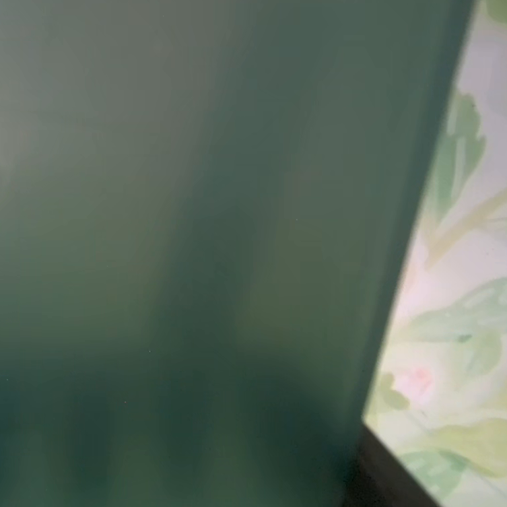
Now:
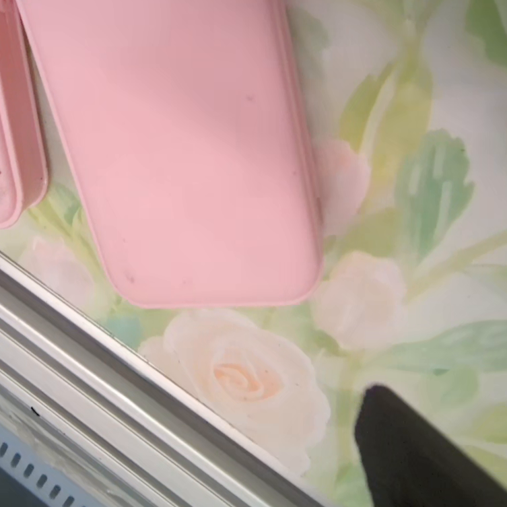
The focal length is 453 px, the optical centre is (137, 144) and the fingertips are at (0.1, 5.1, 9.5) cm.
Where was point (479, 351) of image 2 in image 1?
[500, 310]
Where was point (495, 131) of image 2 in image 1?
[500, 85]
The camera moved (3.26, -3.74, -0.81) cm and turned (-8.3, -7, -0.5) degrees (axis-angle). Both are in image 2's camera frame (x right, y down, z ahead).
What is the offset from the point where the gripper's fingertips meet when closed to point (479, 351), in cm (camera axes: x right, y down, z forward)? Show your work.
Same point in image 1: (500, 310)
Lens distortion: small
Without the rotation = (500, 310) rotated by (8.3, 7, 0.5) degrees = (580, 257)
Disparity in x = 580 − 479 = 101 px
Pixels from centre = 580 − 137 = 443 px
Depth = (focal length × move right − pixels from centre × move ahead) / disparity = (453 × 3.26 − 443 × (-0.81)) / 101 = (1476.78 − (-358.83)) / 101 = 1835.61 / 101 = 18.2 cm
Right of the camera ≈ 13.8 cm
Down from the camera ≈ 7.7 cm
From the fingertips = (right, down, depth) − fingertips = (13.8, 7.7, 18.2) − (0.1, 5.1, 9.5) = (13.7, 2.6, 8.7) cm
If I closed now, would that point be between the fingertips? no
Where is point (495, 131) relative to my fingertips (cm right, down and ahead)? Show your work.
Same point in image 1: (500, 85)
Lens distortion: small
Without the rotation = (500, 85) rotated by (8.3, 7, 0.5) degrees = (617, 9)
Disparity in x = 617 − 495 = 122 px
Pixels from centre = 617 − 137 = 480 px
Depth = (focal length × move right − pixels from centre × move ahead) / disparity = (453 × 3.26 − 480 × (-0.81)) / 122 = (1476.78 − (-388.8)) / 122 = 1865.58 / 122 = 15.3 cm
Right of the camera = (x − centre x) × depth / focal length = (495 − 137) × 15.3 / 453 = 12.1 cm
Down from the camera = (y − centre y) × depth / focal length = (131 − 144) × 15.3 / 453 = -0.4 cm
From the fingertips = (right, down, depth) − fingertips = (12.1, -0.4, 15.3) − (0.1, 5.1, 9.5) = (12.0, -5.5, 5.8) cm
If I closed now, would that point be between the fingertips? no
